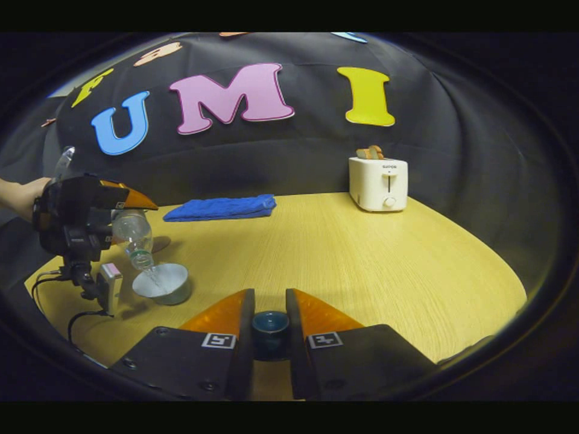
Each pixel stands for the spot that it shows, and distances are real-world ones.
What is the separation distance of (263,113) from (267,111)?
0.053 feet

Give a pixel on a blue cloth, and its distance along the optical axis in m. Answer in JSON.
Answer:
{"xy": [220, 207], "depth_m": 0.597}

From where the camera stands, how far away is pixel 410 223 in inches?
16.69

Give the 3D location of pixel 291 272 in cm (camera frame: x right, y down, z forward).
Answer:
(0.4, 10.3, 30.2)

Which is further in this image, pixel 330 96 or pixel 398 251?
pixel 330 96

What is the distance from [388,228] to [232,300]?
1.338ft

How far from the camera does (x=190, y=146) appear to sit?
564mm

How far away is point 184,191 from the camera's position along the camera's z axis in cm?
66.5

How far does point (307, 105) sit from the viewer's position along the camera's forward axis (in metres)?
0.52

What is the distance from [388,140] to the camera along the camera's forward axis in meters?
0.58

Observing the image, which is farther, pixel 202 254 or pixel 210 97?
pixel 210 97

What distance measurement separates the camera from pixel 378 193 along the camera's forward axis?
0.48m

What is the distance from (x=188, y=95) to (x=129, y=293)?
0.67m

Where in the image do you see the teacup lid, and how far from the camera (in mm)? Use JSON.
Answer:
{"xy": [269, 325], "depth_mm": 95}

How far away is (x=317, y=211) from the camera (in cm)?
55.2

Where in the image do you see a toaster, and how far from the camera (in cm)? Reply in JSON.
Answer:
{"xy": [377, 184], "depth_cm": 46.7}

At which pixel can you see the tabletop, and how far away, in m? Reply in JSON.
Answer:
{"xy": [341, 254], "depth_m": 0.341}

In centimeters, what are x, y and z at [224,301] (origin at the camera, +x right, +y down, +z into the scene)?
(-4.2, 6.4, 11.1)

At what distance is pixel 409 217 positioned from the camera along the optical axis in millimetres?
461

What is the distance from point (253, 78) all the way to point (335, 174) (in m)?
0.47

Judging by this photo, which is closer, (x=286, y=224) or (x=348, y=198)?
(x=286, y=224)
